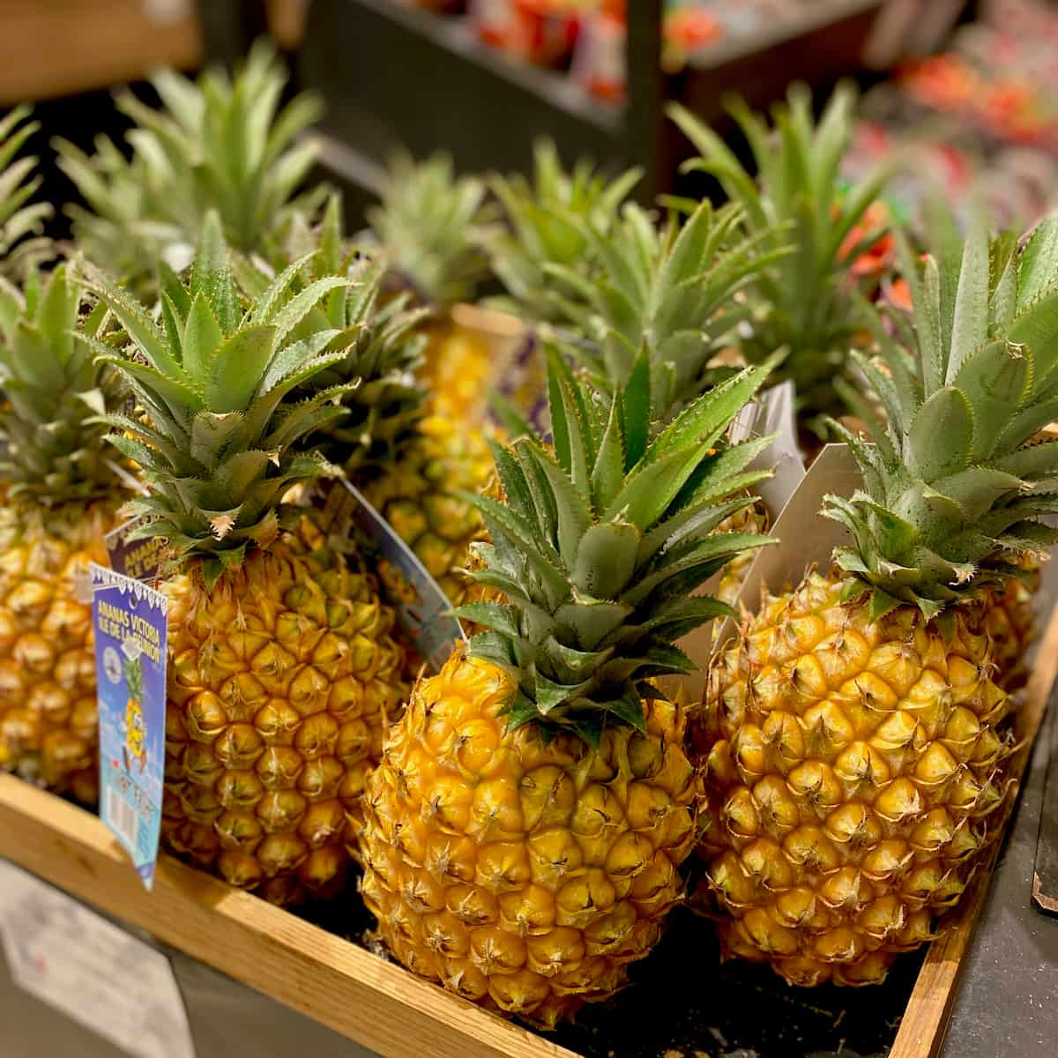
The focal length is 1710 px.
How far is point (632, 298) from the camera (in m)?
0.641
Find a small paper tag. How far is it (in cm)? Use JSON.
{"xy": [132, 712], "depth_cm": 59.0}
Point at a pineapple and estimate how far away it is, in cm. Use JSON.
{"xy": [255, 577], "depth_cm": 57.7}
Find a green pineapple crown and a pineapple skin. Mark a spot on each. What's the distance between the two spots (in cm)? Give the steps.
Green pineapple crown: at (609, 548), depth ≈ 49.8 cm
Pineapple skin: at (847, 782), depth ≈ 52.9 cm
Gap across the image ≈ 10.5 cm
Depth gap = 52.9 − 49.8 = 3.1 cm
Distance = √(gap across the image² + depth gap²) = √(10.5² + 3.1²) = 10.9 cm
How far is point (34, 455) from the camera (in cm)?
63.5
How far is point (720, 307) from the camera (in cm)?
64.6
